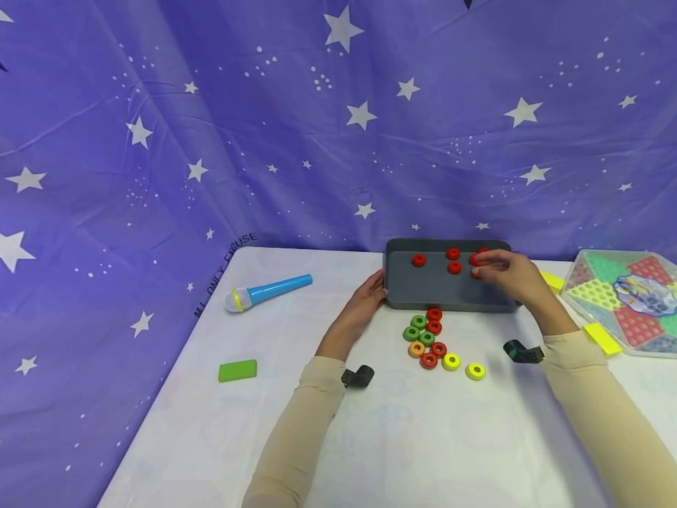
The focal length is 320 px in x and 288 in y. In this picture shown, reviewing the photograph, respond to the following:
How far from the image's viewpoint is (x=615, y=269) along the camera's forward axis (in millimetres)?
626

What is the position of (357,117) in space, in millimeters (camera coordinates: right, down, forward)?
(31, -235, 500)

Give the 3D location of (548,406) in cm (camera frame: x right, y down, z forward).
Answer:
(32.8, 26.4, 48.0)

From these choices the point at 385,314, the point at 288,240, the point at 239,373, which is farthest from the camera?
the point at 288,240

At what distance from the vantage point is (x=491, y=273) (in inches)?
20.25

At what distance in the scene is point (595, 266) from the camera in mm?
641

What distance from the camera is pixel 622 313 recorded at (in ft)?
1.818

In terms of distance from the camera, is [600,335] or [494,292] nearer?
[600,335]

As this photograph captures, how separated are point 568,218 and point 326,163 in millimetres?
483

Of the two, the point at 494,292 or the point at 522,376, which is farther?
the point at 494,292

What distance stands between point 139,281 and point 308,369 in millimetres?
304

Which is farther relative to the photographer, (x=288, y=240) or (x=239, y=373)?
(x=288, y=240)

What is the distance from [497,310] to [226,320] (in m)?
0.531

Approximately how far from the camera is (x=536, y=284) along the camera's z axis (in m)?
0.461

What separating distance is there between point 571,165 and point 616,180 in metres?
0.082

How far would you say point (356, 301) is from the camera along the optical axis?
57.4cm

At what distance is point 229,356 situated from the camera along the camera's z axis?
1.975ft

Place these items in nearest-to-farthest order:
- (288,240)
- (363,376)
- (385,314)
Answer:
1. (363,376)
2. (385,314)
3. (288,240)

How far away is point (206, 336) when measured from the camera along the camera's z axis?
24.99 inches

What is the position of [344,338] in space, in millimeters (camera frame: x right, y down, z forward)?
(11, 154, 532)

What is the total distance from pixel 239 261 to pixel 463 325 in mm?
511

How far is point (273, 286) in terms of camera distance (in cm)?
66.8

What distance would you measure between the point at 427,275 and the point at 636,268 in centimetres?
42.6
